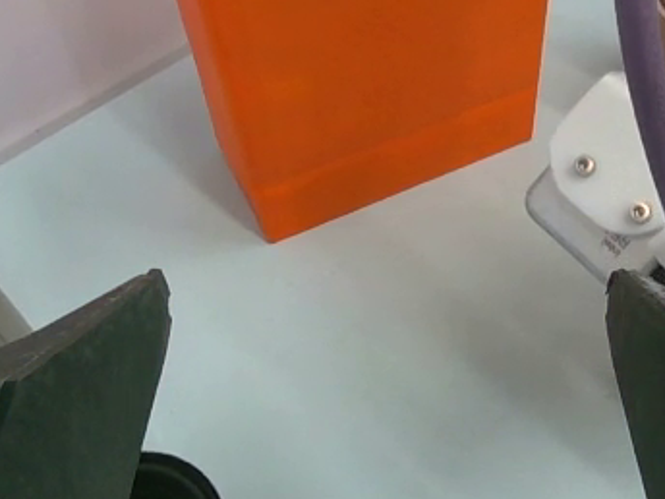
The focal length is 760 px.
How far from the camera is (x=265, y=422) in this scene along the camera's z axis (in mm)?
441

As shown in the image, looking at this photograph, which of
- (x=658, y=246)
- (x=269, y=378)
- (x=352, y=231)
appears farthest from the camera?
(x=352, y=231)

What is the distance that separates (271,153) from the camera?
1.511 ft

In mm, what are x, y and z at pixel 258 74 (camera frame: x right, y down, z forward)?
(-40, -95, 411)

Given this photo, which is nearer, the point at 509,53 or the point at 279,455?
the point at 279,455

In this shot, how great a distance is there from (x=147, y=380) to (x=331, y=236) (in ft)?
1.241

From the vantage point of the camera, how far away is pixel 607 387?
0.426m

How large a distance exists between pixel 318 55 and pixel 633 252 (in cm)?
26.2

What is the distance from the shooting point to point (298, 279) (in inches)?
19.66

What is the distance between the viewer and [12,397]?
9.4 cm

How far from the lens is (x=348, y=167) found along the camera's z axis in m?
0.495

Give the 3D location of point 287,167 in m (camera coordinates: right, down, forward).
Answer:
(-0.028, -0.052, 0.474)

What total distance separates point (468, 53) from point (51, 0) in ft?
1.086

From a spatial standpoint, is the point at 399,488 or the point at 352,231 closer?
the point at 399,488

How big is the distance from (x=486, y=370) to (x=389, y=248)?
0.108 m

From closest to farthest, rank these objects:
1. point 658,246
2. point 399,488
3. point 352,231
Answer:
point 658,246
point 399,488
point 352,231

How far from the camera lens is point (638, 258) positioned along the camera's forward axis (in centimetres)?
19.3

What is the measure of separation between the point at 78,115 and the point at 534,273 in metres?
0.395

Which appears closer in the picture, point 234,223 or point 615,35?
point 234,223

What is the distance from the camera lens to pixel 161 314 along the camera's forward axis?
0.151m

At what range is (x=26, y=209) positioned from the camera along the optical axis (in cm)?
57.1

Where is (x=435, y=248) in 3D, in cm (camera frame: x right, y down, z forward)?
(6.9, -0.1, 50.0)

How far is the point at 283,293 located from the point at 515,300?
0.485 feet
